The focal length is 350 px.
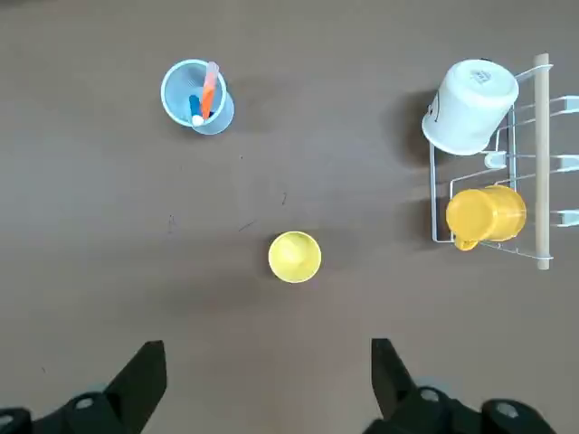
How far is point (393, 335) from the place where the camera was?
599 millimetres

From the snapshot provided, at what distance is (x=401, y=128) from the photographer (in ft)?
1.859

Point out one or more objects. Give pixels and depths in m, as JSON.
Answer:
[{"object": "yellow IKEA cup", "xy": [294, 258], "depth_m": 0.563}]

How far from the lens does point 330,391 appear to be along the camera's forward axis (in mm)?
611

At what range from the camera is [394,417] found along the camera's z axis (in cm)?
8.7

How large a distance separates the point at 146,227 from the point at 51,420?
52.7 cm

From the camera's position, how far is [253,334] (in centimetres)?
60.5

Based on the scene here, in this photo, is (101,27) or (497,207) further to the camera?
(101,27)

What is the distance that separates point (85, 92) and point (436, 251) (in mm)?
639

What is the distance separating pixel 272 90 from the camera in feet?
1.856

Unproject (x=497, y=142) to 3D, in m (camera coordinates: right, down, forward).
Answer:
(0.335, -0.124, 0.565)

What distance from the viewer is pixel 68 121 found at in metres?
0.578

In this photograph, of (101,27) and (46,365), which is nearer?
(101,27)

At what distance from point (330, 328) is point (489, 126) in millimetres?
391

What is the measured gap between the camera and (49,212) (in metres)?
0.592

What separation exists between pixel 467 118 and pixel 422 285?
28.5 cm

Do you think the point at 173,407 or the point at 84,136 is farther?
the point at 173,407

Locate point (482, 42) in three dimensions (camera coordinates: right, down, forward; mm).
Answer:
(304, -280, 550)
